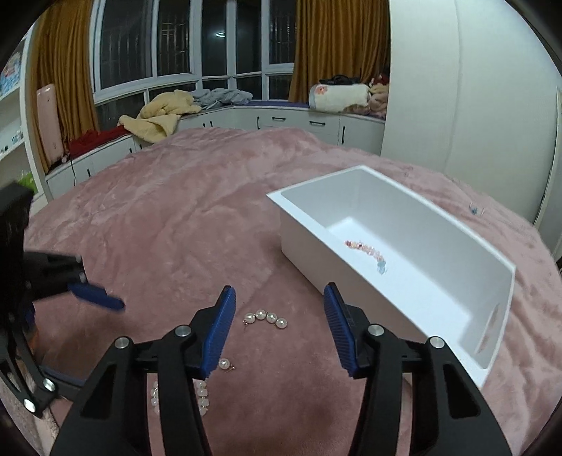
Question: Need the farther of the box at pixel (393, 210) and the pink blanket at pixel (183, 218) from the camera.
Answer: The pink blanket.

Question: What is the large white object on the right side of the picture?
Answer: an open box

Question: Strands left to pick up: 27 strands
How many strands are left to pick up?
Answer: 27 strands

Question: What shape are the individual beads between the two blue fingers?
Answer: round

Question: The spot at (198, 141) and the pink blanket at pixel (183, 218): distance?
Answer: 59.0 cm.

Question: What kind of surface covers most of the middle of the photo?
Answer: a dusty pink, wrinkled fabric cover

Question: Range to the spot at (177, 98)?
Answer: 135.8 cm.

